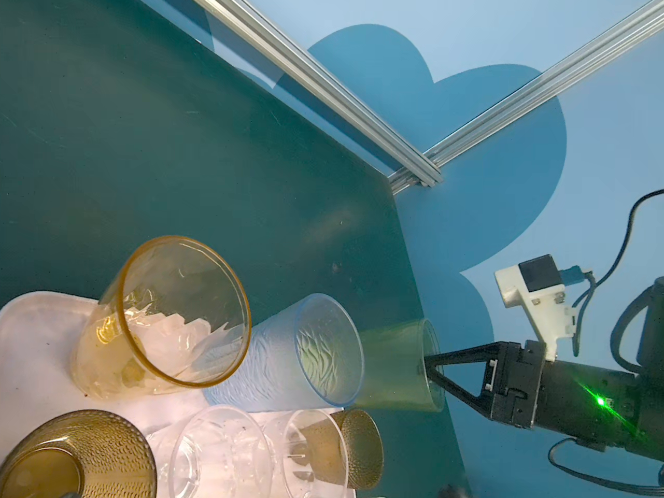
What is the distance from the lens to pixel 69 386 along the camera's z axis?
0.22 meters

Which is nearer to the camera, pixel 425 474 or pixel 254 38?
pixel 254 38

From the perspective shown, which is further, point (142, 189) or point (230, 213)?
point (230, 213)

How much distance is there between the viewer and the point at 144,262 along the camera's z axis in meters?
0.18

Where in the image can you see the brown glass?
(92,461)

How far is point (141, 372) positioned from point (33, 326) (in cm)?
13.6

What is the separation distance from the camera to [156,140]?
0.38 meters

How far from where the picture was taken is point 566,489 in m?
0.64

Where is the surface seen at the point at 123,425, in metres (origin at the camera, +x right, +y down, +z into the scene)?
(-0.115, 0.091, 0.164)

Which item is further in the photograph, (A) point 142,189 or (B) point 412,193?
(B) point 412,193

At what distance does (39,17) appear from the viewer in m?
0.32

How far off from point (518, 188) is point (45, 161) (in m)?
0.81

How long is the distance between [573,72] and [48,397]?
0.94 m

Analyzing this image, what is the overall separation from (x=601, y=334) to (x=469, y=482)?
33.9cm

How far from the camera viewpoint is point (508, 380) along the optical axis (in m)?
0.32

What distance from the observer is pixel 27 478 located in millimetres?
175

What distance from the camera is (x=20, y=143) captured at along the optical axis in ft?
0.85

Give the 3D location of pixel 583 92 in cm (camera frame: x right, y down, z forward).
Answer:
(44.4, -25.8, 80.0)
